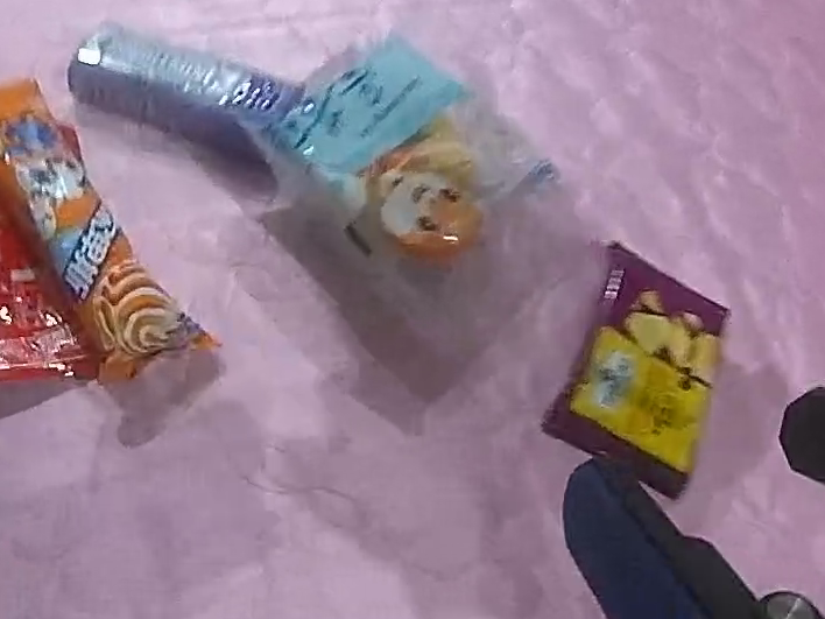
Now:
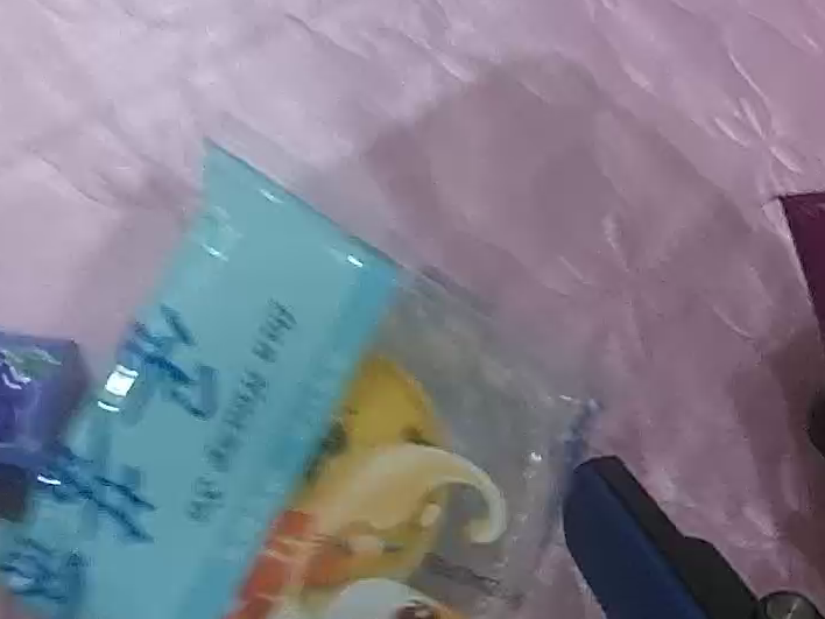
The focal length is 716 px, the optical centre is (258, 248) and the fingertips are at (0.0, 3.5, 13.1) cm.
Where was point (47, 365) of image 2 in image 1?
[287, 86]
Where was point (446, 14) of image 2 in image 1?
[527, 27]
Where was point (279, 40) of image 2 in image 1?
[428, 9]
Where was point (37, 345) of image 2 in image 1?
[286, 80]
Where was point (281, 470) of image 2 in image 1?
[401, 131]
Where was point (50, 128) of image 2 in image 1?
[287, 15]
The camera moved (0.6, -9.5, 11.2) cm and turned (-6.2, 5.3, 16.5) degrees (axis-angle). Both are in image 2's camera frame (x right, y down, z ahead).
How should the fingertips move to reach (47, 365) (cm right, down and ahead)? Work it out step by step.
Same point in image 1: (287, 86)
Lens distortion: small
Without the rotation = (287, 86) rotated by (6.2, -5.3, -16.5) degrees = (161, 10)
Disparity in y = 10 - 365 = -355 px
Pixels from centre = 10 - 248 = -238 px
Depth = (focal length * move down - pixels from centre * move ahead) / disparity = (716 * (-9.5) - (-238) * 11.2) / (-355) = (-6802 - (-2665.6)) / (-355) = -4136.4 / (-355) = 11.7 cm
Right of the camera ~ -3.6 cm
Down from the camera ~ 2.0 cm
From the fingertips = (right, down, depth) - fingertips = (-3.6, 2.0, 11.7) - (0.0, 3.5, 13.1) = (-3.6, -1.5, -1.4) cm
Between the fingers? maybe
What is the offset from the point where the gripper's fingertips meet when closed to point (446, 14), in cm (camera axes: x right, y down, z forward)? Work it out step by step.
Same point in image 1: (527, 27)
Lens distortion: too large to triangulate
Depth ~ 17.6 cm
Right of the camera ~ 4.9 cm
Down from the camera ~ -6.1 cm
From the fingertips = (right, down, depth) - fingertips = (4.9, -6.1, 17.6) - (0.0, 3.5, 13.1) = (4.9, -9.6, 4.5) cm
Between the fingers? no
